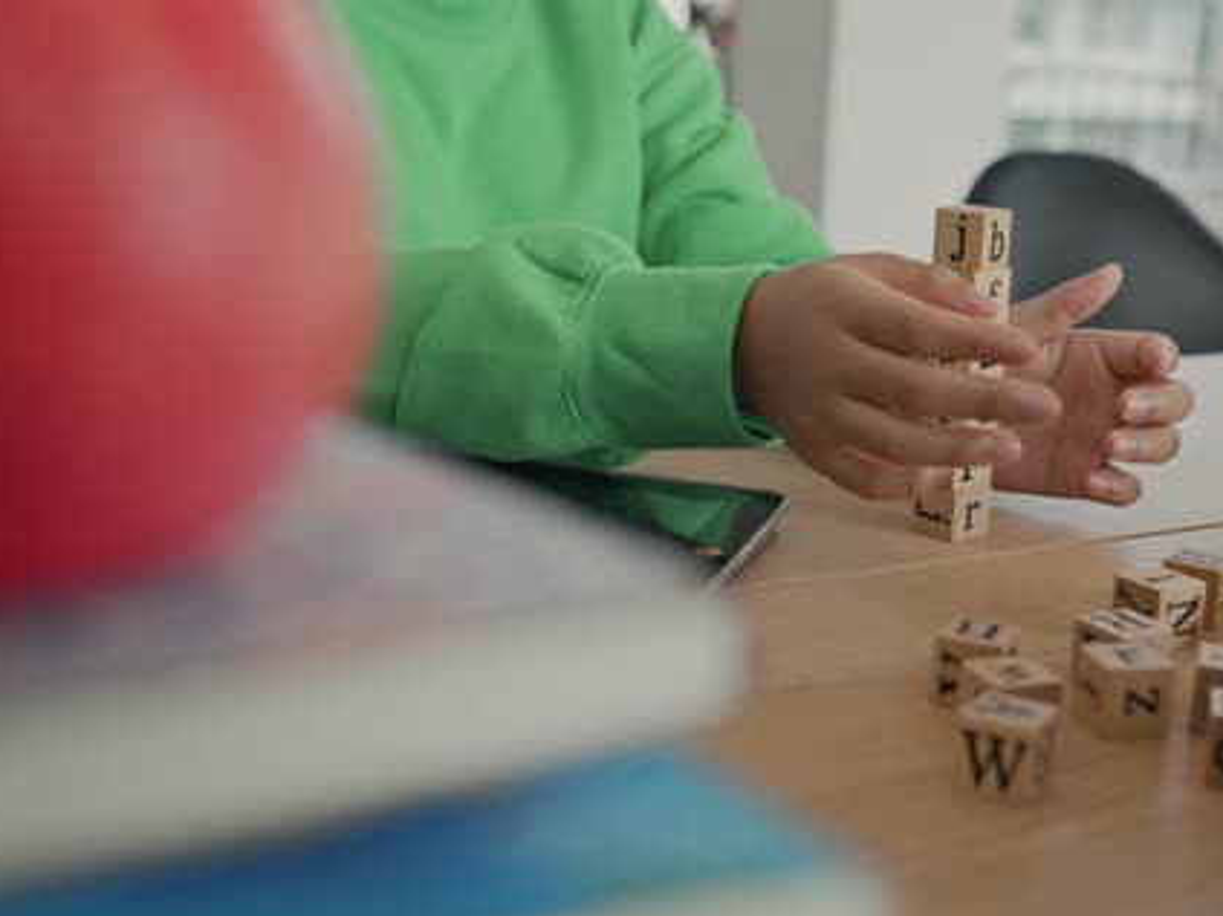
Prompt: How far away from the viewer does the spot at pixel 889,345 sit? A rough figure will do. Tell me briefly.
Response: Looks like 109 centimetres.

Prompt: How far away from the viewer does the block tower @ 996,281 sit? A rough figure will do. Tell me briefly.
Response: Looks like 114 centimetres.

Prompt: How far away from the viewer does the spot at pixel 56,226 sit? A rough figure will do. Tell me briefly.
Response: Looks like 53 centimetres.

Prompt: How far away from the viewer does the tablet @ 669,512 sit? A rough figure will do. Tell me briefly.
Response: Looks like 109 centimetres.

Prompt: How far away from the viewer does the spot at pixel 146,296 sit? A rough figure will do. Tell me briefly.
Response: Looks like 54 centimetres.

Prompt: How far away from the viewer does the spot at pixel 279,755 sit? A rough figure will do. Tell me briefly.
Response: Looks like 52 centimetres.

